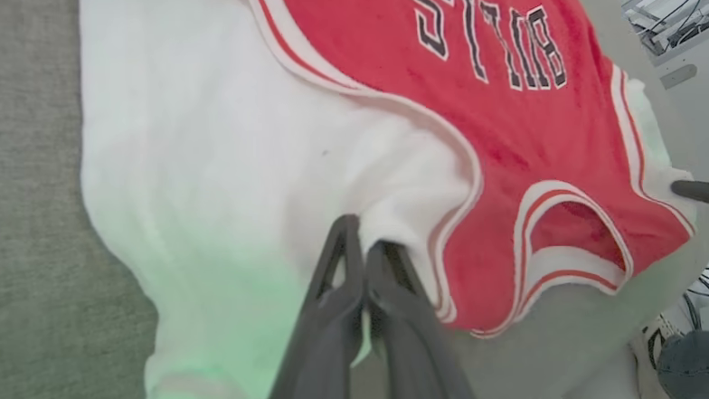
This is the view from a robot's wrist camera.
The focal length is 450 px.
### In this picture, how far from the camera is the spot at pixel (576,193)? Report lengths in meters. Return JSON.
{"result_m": 0.264}

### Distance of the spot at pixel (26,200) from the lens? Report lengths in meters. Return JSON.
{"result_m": 0.117}

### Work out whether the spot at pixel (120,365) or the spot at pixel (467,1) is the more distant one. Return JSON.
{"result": "spot at pixel (467,1)"}

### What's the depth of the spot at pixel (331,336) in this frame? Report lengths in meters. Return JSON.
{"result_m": 0.071}

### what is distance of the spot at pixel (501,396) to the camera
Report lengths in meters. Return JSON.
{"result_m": 0.214}

